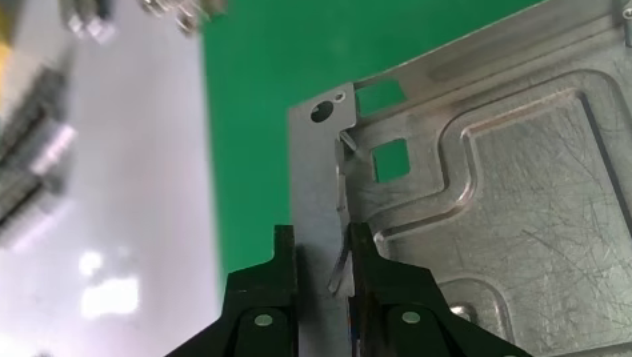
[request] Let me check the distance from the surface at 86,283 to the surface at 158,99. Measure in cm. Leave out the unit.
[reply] 19.3
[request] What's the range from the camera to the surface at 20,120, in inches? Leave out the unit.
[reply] 26.7
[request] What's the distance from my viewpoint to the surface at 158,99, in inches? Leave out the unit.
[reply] 22.1
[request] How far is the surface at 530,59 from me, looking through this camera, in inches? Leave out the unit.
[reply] 7.8
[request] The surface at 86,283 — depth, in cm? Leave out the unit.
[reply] 54.9
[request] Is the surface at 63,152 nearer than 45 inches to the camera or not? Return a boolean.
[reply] True
